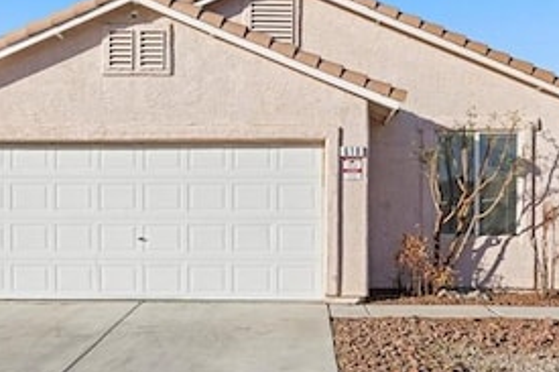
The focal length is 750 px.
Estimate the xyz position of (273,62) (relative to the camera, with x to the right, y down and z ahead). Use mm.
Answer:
(-81, -1736, 10655)

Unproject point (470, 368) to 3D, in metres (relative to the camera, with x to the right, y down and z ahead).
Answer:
(1.79, 1.71, 6.87)

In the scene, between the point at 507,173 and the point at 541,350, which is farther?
the point at 507,173

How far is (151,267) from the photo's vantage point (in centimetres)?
1074

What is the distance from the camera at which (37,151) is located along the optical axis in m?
10.9

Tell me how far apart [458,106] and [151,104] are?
16.1ft

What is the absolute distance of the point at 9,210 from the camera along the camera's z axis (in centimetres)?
1078

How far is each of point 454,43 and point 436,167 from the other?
2.01m

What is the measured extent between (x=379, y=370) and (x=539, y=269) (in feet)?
20.0

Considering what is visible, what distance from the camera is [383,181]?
39.2ft

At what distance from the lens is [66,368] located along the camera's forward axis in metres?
7.10

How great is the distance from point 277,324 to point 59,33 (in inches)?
201

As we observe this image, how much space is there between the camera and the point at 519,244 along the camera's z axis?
39.2ft

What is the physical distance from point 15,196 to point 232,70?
361 cm

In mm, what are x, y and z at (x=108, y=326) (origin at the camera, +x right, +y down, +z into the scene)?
(-2067, 1704, 8981)

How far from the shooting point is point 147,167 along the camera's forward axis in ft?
35.4

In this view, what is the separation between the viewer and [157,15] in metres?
10.7

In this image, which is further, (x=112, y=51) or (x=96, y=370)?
(x=112, y=51)

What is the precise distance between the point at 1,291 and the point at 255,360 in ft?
16.7

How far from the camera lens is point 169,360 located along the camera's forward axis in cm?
737
